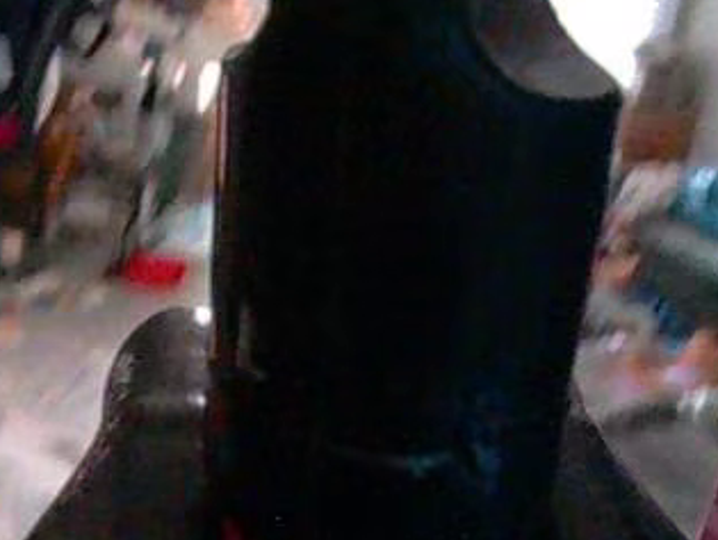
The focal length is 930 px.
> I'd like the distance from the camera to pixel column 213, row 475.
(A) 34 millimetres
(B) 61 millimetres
B
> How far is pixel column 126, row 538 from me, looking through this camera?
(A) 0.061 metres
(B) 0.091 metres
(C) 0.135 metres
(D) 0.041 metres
A
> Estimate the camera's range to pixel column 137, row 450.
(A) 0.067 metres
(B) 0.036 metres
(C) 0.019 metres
A
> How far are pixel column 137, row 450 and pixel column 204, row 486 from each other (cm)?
0.7 centimetres
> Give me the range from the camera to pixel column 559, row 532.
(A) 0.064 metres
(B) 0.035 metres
A
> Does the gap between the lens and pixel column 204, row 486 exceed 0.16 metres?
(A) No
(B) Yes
A
